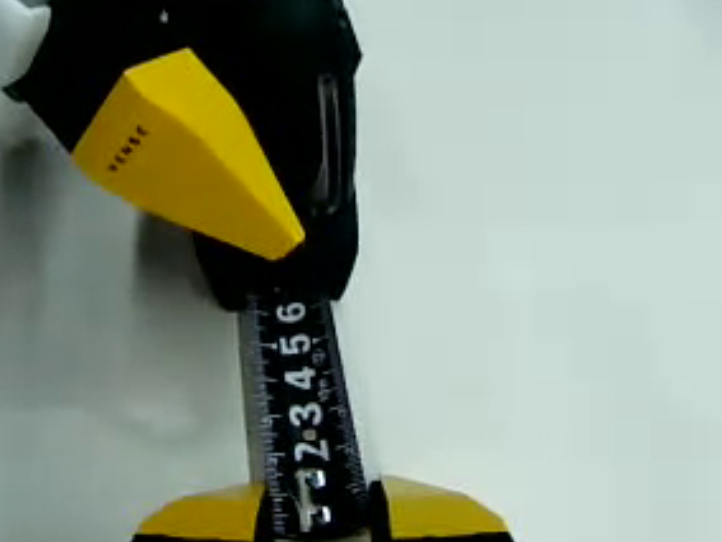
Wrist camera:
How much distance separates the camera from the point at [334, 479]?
Approximately 119 mm.
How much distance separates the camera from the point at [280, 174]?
Approximately 123 mm.
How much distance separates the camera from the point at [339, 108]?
Approximately 118 mm.
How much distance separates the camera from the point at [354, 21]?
Approximately 242 mm.
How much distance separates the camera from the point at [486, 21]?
Approximately 250 mm.
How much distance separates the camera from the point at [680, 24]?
Approximately 278 mm.
